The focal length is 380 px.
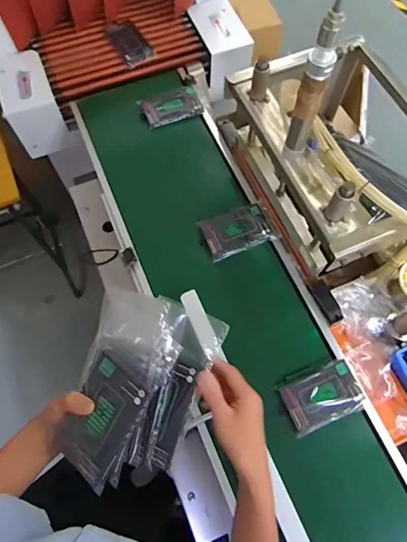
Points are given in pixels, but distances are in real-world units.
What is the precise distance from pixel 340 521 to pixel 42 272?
128.7 cm

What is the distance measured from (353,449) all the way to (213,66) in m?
0.946

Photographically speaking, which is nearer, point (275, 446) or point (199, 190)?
point (275, 446)

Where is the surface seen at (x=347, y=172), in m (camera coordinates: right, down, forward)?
(0.211, -0.144, 0.561)

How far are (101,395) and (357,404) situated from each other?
1.479ft

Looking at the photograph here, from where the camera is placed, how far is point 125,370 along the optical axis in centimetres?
42.6

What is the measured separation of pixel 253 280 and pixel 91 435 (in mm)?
441

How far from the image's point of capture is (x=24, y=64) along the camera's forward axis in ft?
3.066

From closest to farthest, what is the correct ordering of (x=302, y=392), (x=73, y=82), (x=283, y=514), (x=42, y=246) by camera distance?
(x=283, y=514), (x=302, y=392), (x=73, y=82), (x=42, y=246)

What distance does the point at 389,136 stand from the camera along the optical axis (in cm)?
177.1

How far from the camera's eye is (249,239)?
2.554 ft

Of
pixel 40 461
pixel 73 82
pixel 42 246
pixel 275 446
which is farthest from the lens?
pixel 42 246

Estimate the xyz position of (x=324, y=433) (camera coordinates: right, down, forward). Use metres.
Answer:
(0.230, 0.309, 0.729)

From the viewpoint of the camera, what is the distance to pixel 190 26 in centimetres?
100.8

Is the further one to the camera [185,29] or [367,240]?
[185,29]

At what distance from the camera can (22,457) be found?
467mm

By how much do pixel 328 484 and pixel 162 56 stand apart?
102.4 cm

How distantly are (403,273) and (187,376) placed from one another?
0.521m

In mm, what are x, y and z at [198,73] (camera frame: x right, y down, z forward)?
(-13, -490, 950)

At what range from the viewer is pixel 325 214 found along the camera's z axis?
581mm

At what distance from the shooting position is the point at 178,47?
982mm

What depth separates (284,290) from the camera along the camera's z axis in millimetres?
757

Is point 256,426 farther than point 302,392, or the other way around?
point 302,392
